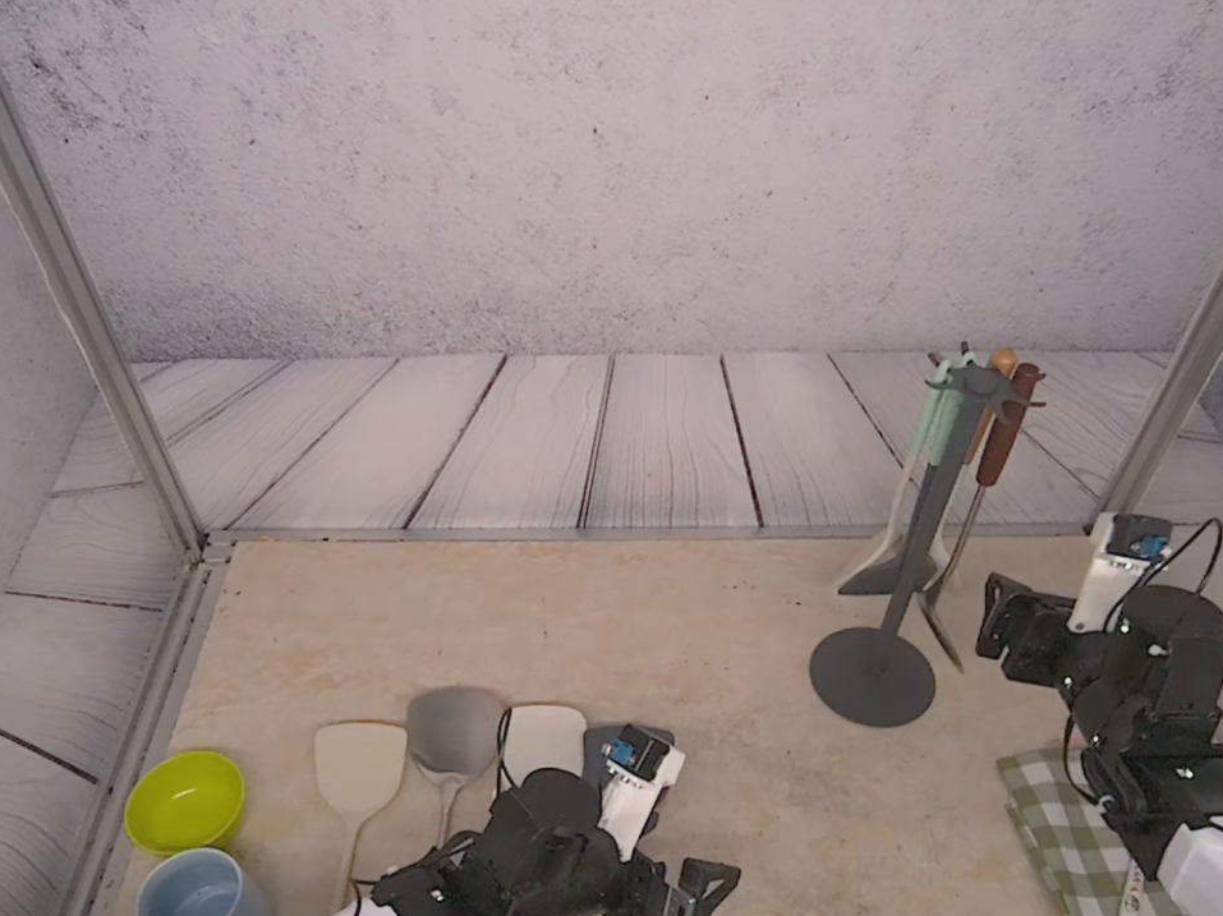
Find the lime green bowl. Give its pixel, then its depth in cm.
(185, 800), 97.8 cm
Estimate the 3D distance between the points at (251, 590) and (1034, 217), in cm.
96.4
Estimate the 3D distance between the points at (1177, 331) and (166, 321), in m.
1.10
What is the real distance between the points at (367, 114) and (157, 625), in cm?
66.5
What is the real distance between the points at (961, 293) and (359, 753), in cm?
79.7
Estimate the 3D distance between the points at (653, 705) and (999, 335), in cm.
56.0
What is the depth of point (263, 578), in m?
1.21
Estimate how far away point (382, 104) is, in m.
0.88
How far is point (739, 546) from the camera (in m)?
1.24
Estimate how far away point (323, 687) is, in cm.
108.9
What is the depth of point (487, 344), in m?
1.07
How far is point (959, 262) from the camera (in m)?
1.00
